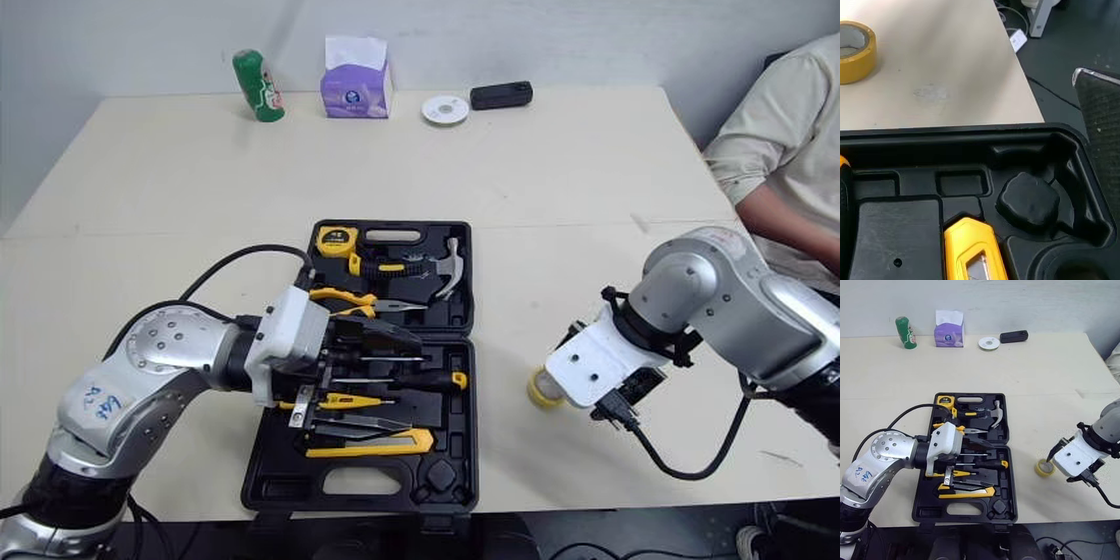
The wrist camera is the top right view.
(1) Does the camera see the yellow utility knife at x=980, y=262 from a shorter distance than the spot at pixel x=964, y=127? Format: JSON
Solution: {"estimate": true}
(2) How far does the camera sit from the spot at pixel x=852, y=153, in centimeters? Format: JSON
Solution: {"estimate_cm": 21.9}
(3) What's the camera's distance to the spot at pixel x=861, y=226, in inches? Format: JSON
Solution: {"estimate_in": 7.7}
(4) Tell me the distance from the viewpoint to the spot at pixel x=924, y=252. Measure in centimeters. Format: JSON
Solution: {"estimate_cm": 19.0}
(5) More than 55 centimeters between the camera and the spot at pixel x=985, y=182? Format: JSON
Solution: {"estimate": false}
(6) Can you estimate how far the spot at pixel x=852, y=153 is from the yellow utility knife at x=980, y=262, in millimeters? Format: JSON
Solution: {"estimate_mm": 90}
